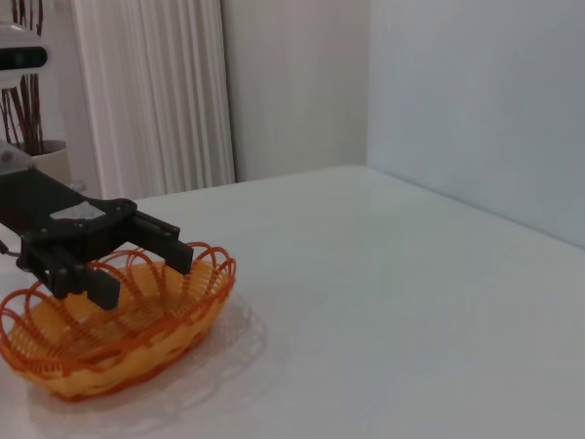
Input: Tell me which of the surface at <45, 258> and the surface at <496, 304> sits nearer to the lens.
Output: surface at <45, 258>
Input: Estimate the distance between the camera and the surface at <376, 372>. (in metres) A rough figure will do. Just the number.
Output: 0.38
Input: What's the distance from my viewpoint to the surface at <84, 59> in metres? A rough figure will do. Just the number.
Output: 1.51
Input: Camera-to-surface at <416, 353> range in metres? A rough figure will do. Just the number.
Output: 0.39
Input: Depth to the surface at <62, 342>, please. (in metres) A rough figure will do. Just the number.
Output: 0.41
